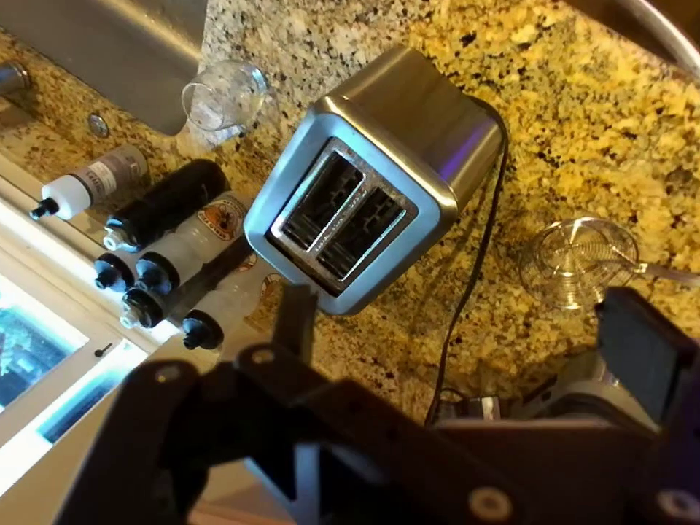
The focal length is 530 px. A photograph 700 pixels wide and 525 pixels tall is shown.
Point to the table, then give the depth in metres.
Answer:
[567,138], 0.624 metres

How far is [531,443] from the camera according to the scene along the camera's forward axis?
9.2 centimetres

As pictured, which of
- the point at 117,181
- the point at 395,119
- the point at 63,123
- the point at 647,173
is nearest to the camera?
the point at 395,119

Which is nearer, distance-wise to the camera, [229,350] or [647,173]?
[647,173]

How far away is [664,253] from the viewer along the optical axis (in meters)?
0.65

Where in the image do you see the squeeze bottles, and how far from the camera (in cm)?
(189, 235), 83.3 cm

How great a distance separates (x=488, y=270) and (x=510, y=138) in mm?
206

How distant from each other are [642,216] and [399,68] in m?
0.34

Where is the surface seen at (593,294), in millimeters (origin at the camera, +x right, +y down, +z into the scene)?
(329, 44, 718)

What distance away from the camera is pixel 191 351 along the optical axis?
0.89 meters

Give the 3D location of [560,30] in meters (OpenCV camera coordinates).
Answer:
(0.223, -0.246, 0.566)

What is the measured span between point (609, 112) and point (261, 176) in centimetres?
52.7

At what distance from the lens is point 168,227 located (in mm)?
831

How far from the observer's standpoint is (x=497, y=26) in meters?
0.59

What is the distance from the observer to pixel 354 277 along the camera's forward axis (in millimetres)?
632

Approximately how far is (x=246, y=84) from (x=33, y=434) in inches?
23.83

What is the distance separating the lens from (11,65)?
1.01 metres

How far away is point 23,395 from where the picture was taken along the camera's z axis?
817 mm

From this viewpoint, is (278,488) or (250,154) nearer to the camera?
(278,488)
